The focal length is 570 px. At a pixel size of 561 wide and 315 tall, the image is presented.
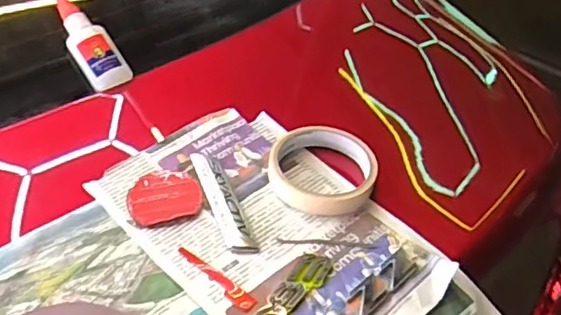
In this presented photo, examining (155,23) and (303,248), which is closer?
(303,248)

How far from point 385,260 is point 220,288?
4.77 inches

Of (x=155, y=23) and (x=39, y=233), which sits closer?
(x=39, y=233)

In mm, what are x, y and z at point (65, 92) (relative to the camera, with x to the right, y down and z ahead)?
(-205, -62, 541)

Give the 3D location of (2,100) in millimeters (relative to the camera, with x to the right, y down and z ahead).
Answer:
(-257, -53, 524)

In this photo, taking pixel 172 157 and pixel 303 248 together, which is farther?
pixel 172 157

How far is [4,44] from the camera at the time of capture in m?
0.544

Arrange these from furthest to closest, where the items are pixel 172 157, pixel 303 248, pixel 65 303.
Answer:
pixel 172 157 > pixel 303 248 > pixel 65 303

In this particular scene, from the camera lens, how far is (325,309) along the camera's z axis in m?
0.381

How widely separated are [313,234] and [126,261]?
0.139 metres

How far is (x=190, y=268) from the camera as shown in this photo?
40.5 centimetres

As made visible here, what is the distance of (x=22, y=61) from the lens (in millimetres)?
543

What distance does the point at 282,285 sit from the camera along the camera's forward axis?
391 millimetres

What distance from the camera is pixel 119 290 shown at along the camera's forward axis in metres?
0.392

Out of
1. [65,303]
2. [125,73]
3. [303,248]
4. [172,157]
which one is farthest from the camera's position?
[125,73]

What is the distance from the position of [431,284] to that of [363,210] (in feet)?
0.283

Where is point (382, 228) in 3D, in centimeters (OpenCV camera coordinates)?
(7.9, 5.5, 44.1)

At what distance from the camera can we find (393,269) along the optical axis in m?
0.405

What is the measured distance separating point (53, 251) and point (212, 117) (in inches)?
7.36

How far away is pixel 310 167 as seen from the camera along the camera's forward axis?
0.491 metres

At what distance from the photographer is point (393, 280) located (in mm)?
398

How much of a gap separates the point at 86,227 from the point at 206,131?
0.138 meters

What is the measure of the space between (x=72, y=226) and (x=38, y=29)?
0.235 m
